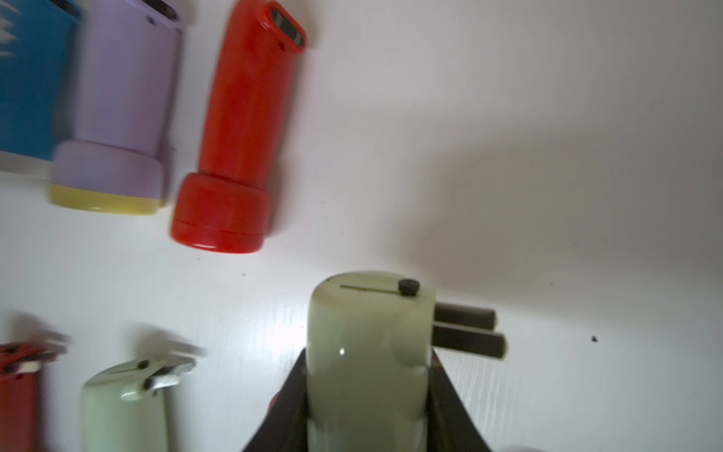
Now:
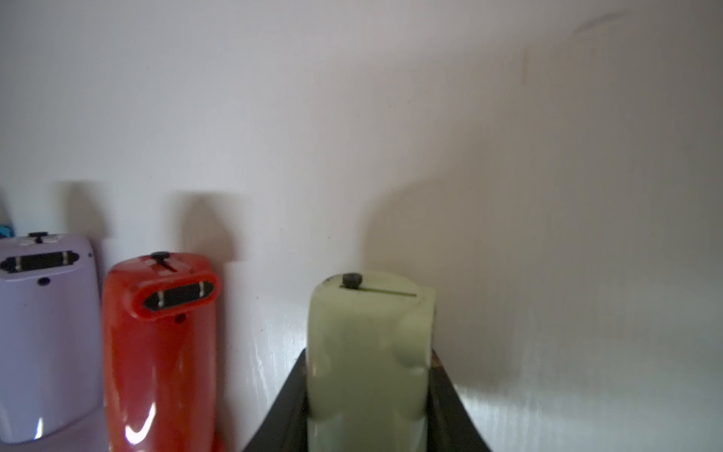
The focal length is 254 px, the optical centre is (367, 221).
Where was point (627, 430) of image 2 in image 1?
[555, 159]
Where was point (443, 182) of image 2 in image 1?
out of view
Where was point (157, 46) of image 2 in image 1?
out of view
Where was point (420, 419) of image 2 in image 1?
on the gripper
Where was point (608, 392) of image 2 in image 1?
[547, 134]
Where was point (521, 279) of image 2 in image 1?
[505, 58]
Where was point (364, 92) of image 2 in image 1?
out of view
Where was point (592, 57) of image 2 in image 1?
out of view
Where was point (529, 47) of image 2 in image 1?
out of view
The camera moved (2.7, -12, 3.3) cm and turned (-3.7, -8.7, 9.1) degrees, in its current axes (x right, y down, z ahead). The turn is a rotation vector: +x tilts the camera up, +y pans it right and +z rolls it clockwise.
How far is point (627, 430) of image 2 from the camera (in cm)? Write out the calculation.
Same point in image 1: (555, 159)
Lens distortion: small, but non-square pixels can throw off triangulation
Depth by eye ≈ 8.3 cm
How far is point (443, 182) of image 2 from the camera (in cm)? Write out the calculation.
Same point in image 1: out of view, so can't triangulate
Depth by eye ≈ 8.8 cm
